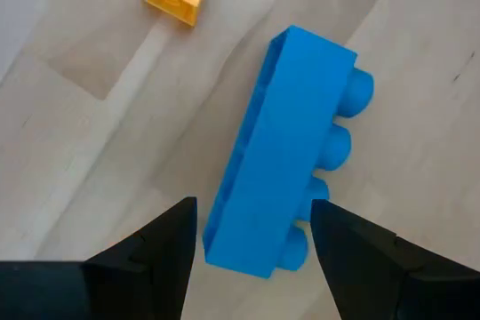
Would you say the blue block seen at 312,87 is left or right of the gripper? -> right
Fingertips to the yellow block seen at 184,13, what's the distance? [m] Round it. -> approx. 0.11 m
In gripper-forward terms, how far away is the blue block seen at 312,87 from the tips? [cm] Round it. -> approx. 5 cm
